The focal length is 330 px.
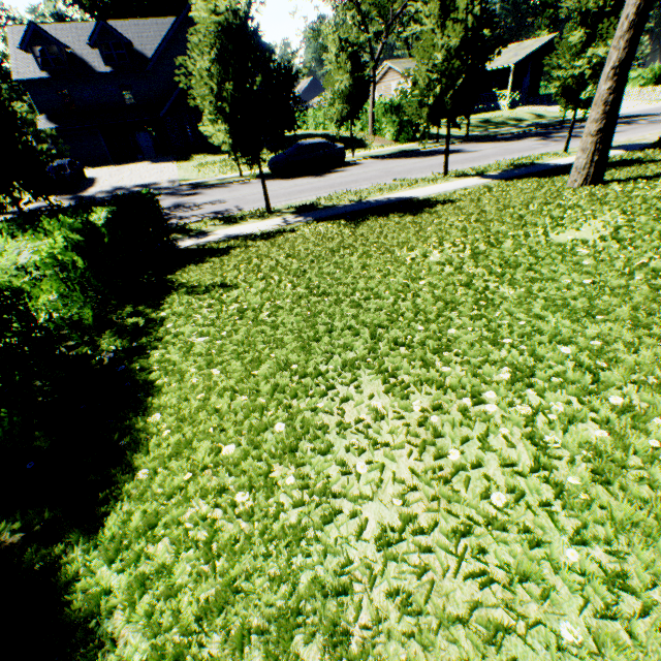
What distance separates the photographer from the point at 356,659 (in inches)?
55.2

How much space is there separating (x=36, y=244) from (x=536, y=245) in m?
7.44

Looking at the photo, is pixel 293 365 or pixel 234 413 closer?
pixel 234 413

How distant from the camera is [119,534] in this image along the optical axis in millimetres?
2061

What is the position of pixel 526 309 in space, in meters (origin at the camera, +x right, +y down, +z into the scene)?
(2.20, -0.24, 3.72)

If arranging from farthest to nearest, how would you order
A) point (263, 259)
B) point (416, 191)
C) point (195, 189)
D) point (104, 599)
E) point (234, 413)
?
point (195, 189), point (416, 191), point (263, 259), point (234, 413), point (104, 599)

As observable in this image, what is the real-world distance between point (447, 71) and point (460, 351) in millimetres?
12718

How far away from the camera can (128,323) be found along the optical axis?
522cm

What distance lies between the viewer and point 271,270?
6625mm

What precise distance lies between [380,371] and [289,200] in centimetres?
1330

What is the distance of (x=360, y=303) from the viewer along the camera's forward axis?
177 inches

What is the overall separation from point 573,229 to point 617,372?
488 cm

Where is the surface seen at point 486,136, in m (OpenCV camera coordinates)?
(11.96, -14.80, 25.27)

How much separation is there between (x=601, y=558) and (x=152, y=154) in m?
41.7

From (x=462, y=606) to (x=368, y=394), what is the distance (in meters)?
1.61

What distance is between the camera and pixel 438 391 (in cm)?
271

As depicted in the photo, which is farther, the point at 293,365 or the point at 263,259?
the point at 263,259

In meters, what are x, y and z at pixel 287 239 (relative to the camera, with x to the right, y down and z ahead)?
(-1.22, -2.61, 9.45)

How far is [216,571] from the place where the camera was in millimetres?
1799

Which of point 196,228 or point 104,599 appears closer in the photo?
point 104,599

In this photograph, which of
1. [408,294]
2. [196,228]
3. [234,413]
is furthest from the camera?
[196,228]

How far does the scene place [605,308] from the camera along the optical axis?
3525 mm

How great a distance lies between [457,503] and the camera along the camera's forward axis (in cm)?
197
